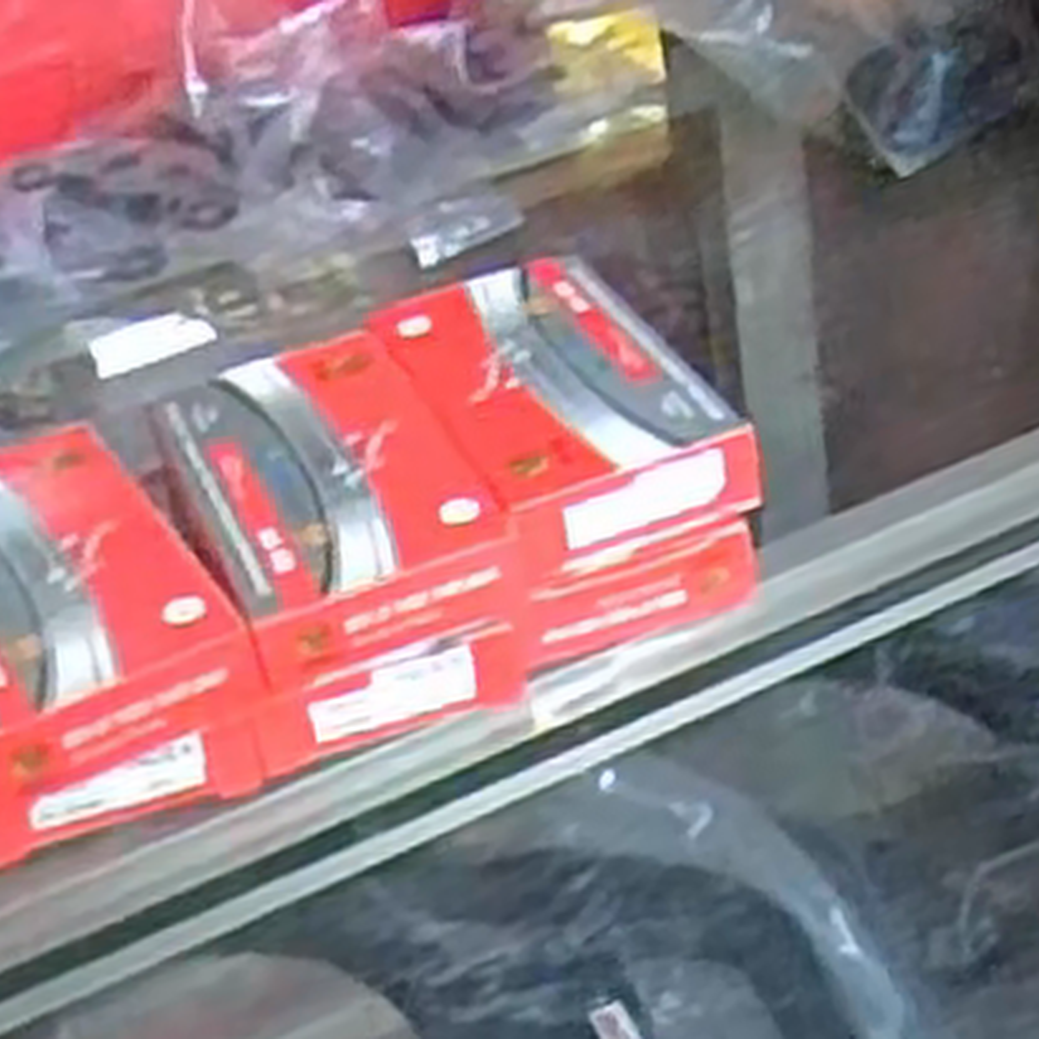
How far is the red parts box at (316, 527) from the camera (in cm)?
43.6
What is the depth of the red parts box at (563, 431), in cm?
44.9
